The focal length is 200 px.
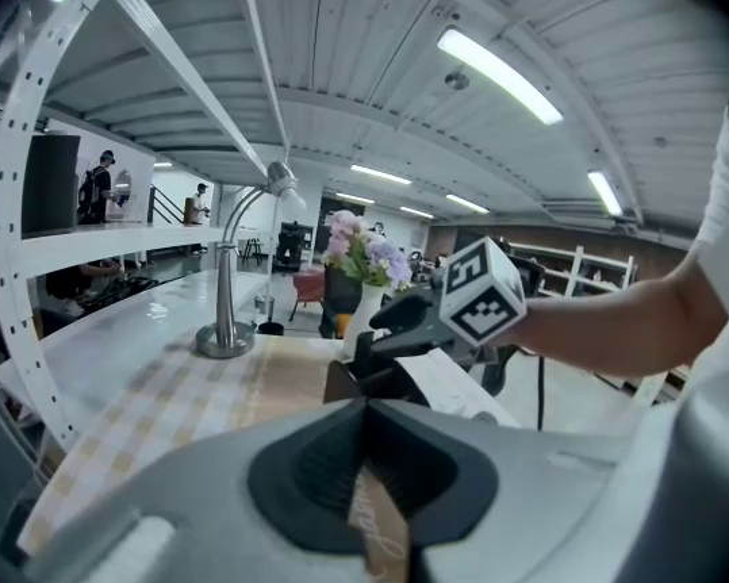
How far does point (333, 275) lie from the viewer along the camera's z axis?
1.395 metres

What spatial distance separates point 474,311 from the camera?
0.178m

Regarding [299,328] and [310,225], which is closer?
[299,328]

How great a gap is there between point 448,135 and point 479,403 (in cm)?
337.2

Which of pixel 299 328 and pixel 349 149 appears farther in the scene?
pixel 349 149

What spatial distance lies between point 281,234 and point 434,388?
4.724 m

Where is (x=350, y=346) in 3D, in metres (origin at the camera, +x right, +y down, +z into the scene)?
(-0.033, 0.137, 0.491)

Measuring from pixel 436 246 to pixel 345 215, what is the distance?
193.58 inches

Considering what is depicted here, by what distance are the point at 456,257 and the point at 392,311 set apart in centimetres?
12.4

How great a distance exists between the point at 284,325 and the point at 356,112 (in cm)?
274.6

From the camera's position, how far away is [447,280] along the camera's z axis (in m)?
0.215

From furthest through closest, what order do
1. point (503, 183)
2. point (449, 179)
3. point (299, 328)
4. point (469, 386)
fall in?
point (449, 179)
point (503, 183)
point (299, 328)
point (469, 386)

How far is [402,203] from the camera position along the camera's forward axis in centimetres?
471.2

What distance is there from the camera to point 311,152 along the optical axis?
3720 mm

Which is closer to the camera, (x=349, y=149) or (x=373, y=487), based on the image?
(x=373, y=487)

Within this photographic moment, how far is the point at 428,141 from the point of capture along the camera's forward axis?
242.3 cm

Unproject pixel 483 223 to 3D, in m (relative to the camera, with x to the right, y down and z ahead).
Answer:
(3.057, -1.756, 4.742)

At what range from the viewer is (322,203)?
4.862m

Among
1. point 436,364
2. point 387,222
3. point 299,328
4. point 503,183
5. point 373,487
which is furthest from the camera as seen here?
point 387,222

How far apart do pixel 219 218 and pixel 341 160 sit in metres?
3.158

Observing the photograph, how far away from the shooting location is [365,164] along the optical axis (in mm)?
4068

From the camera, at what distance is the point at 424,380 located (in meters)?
0.474

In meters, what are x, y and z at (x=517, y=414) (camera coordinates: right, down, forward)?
(1.383, 1.088, 1.409)
